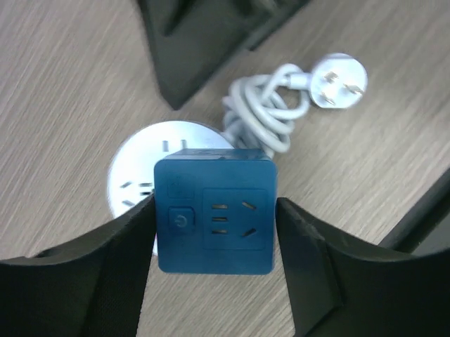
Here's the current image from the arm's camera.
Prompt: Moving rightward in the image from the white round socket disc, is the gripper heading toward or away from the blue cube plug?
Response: Toward

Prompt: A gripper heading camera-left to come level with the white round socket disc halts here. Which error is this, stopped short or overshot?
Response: Stopped short

